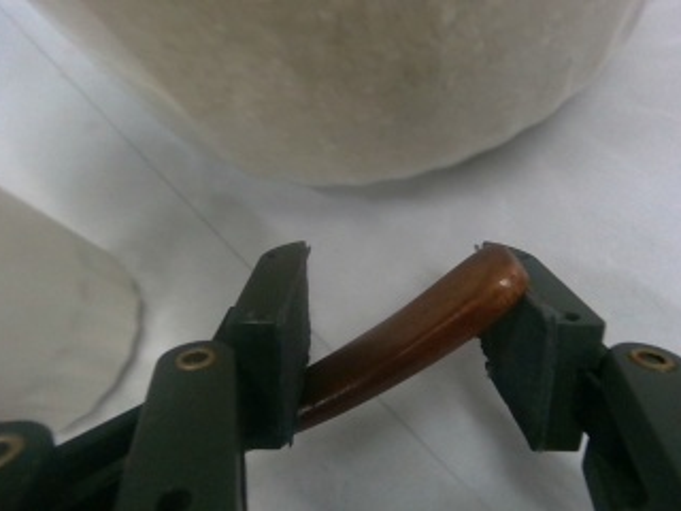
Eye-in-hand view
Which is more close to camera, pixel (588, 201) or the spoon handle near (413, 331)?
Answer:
spoon handle near (413, 331)
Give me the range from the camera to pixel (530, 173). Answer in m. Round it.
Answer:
0.13
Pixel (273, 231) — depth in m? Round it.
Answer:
0.15
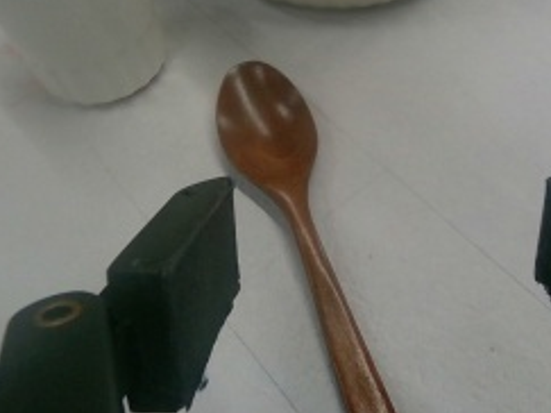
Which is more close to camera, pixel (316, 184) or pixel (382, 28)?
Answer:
pixel (316, 184)
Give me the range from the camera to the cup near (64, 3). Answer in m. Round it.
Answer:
0.20
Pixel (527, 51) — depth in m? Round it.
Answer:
0.24
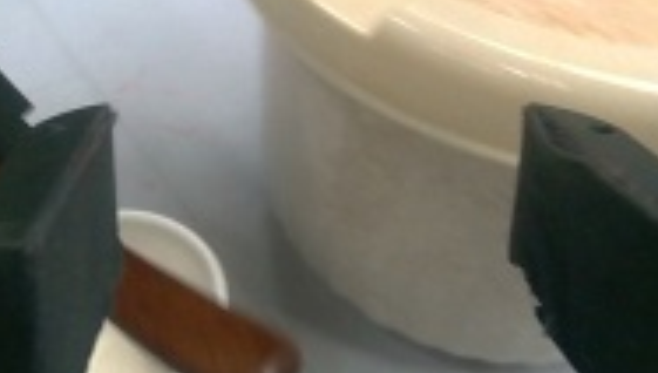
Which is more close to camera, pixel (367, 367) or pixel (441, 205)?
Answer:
pixel (441, 205)
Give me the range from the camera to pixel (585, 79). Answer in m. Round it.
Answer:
0.16
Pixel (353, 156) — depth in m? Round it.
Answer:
0.22
